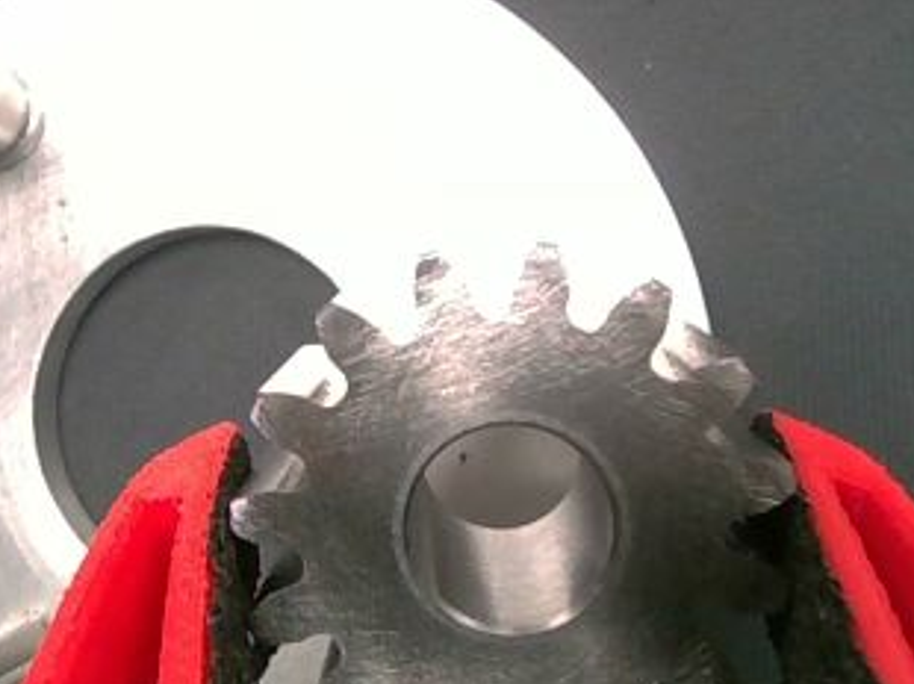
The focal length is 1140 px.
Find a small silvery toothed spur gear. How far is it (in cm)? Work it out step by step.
Pixel: (464, 579)
Edge pixels: (282, 489), (757, 557)
Apparent size = √((757 − 282)² + (557 − 489)²) = 480 px
Actual size ≈ 3.5 cm
Distance = focal length × actual size / apparent size = 1140 × 3.5 / 480 = 8.3 cm
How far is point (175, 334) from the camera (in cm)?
16.3
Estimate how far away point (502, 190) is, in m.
0.151
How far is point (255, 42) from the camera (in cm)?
16.1
